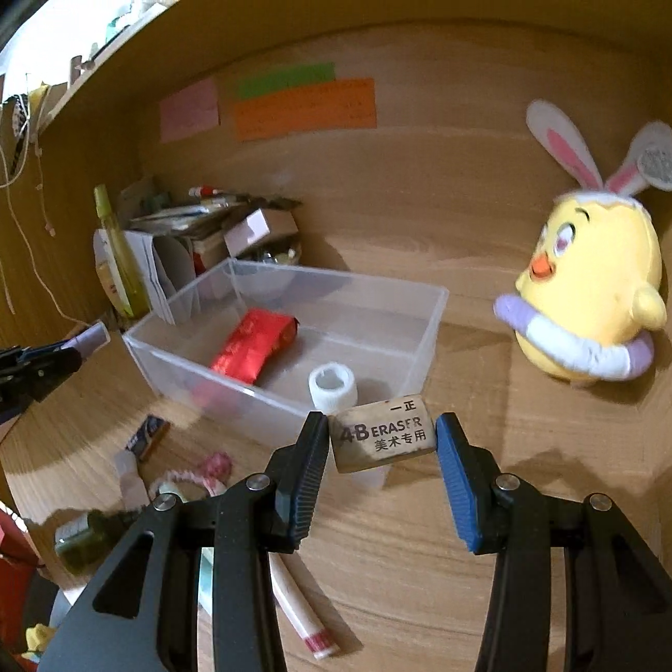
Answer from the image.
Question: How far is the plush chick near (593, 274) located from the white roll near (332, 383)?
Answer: 22.5cm.

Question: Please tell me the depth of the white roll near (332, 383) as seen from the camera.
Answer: 25.8cm.

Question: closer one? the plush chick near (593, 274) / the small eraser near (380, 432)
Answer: The small eraser.

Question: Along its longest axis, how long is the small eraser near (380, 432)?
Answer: 3.9cm.

